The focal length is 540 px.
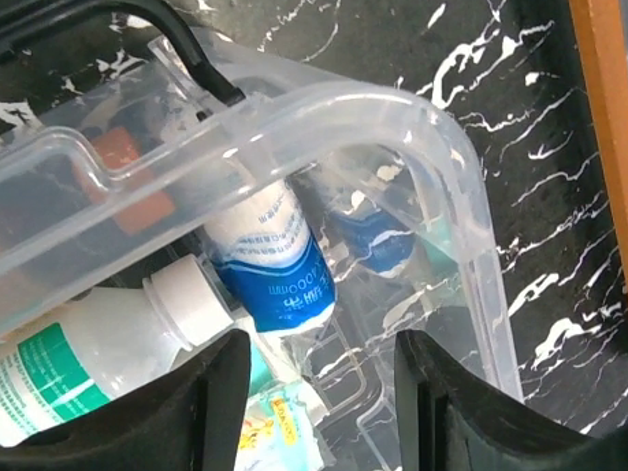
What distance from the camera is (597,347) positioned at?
0.354m

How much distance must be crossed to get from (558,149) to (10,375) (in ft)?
0.813

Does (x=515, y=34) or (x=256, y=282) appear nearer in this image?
(x=256, y=282)

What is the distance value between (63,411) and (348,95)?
0.455 ft

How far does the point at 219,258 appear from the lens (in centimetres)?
19.1

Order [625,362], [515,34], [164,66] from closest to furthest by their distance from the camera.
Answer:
1. [164,66]
2. [515,34]
3. [625,362]

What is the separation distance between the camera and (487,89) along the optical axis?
0.231m

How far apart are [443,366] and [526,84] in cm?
17.4

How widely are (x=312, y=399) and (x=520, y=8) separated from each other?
19.7 centimetres

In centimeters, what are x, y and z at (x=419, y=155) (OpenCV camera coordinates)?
(1.7, -1.3, 8.7)

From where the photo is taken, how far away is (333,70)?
20.2 cm

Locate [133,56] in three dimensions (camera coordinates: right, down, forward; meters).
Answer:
(-0.056, -0.055, 0.175)

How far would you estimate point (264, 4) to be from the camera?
183mm

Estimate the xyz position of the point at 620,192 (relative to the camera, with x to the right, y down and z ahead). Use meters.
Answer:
(0.152, -0.021, 0.258)

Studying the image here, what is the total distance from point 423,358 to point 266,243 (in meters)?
0.084

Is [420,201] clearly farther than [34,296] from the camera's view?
Yes

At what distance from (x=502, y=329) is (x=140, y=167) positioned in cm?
8.1

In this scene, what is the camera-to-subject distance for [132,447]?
0.220ft

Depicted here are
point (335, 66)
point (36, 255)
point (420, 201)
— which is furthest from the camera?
point (335, 66)

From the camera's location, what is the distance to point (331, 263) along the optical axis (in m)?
0.236

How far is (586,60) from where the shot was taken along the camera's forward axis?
8.73 inches

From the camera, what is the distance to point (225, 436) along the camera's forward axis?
4.55 inches

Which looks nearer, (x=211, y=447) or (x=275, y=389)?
(x=211, y=447)
